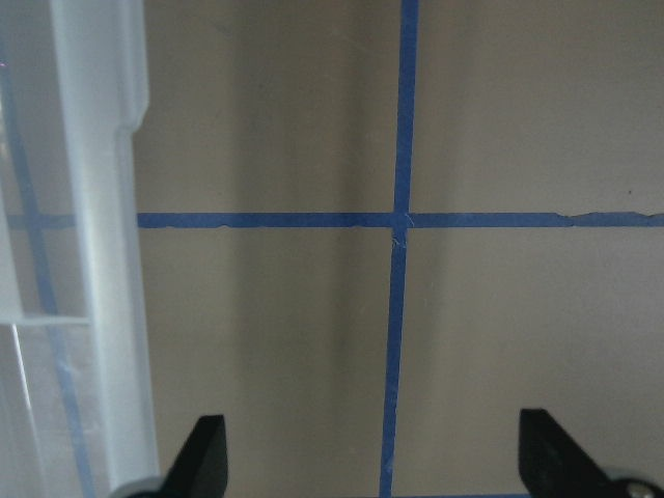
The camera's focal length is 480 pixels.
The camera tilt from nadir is 19°.
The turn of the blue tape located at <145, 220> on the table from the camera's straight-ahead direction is 87°.
